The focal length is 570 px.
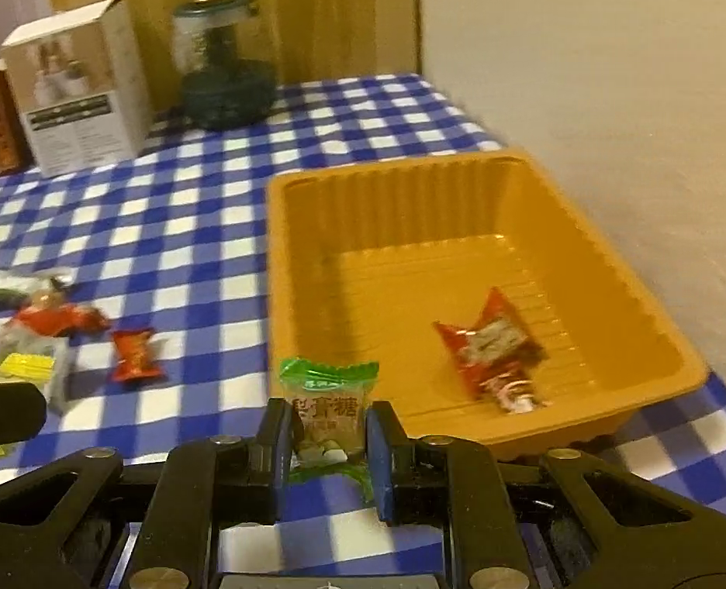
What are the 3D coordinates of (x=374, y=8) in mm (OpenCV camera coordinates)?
(20, -399, 745)

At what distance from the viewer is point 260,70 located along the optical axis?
664 mm

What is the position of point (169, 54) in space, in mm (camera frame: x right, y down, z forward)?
(-260, -326, 712)

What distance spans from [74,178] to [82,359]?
0.335m

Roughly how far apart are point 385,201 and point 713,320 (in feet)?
0.856

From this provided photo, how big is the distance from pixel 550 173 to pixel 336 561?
0.404 meters

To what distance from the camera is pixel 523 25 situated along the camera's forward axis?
1.648 ft

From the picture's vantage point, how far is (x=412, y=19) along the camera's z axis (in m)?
0.767

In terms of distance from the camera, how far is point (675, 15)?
305mm

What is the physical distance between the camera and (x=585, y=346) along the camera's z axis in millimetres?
352

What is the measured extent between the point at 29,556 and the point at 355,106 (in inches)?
28.20

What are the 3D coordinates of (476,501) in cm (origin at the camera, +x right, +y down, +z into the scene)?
(1.6, 2.9, 7.7)

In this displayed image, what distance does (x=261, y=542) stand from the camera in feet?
0.893

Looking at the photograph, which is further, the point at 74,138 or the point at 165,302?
the point at 74,138

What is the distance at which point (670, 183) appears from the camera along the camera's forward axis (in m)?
0.358

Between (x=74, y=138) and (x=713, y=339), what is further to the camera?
(x=74, y=138)

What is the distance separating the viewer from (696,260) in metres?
0.345

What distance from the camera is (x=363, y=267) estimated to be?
0.449 meters

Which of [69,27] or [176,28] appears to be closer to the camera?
[69,27]

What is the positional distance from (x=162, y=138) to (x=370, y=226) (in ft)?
1.224

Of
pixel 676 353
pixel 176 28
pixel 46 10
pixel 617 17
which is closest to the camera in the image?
pixel 676 353

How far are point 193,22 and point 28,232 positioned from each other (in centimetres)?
30.3

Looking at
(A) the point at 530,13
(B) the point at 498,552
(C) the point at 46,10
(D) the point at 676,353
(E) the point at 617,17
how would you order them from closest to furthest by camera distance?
(B) the point at 498,552 < (D) the point at 676,353 < (E) the point at 617,17 < (A) the point at 530,13 < (C) the point at 46,10
